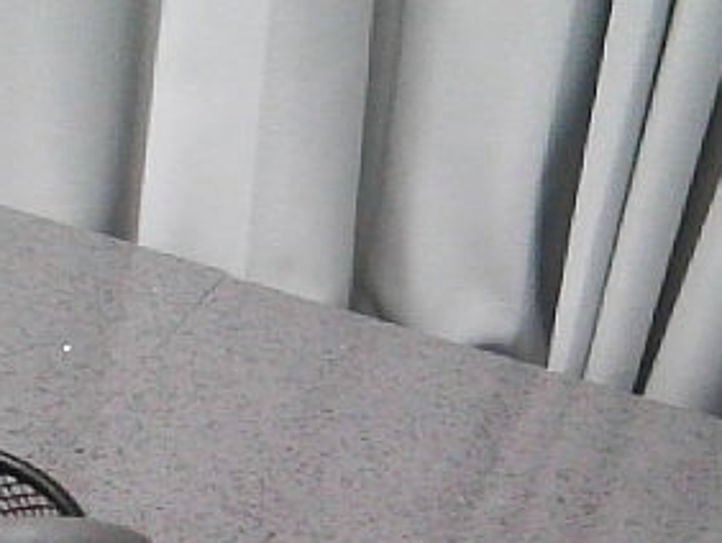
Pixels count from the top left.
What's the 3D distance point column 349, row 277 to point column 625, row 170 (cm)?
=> 16.9 cm
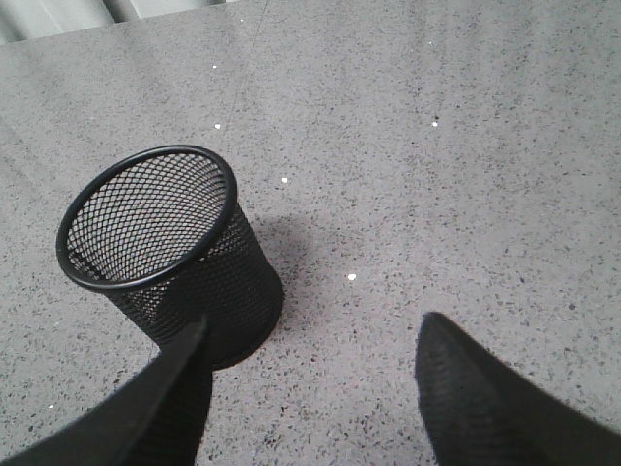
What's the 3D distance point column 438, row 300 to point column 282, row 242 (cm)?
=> 11.1 cm
